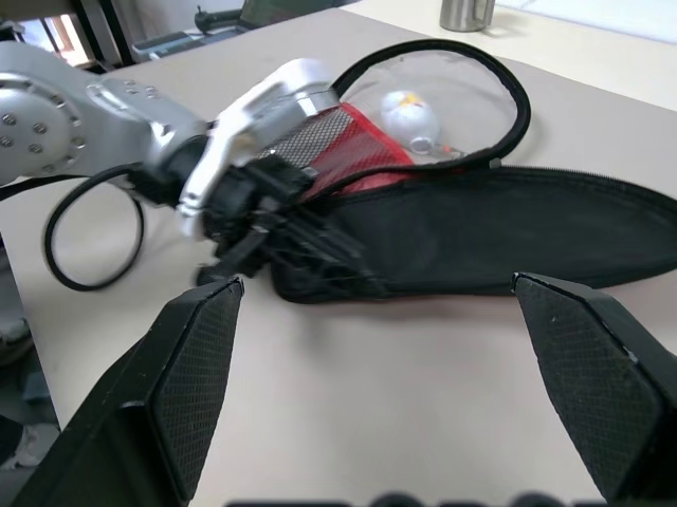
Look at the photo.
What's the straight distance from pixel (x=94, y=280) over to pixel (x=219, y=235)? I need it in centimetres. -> Best guess: 12.2 centimetres.
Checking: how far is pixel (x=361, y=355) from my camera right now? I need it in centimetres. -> Looks like 24.1 centimetres.
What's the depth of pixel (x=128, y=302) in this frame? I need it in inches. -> 11.2 inches or so.
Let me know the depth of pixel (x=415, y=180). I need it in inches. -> Roughly 12.7 inches.
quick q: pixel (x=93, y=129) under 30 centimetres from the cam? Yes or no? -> Yes.
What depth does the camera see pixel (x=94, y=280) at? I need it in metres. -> Approximately 0.298 metres.
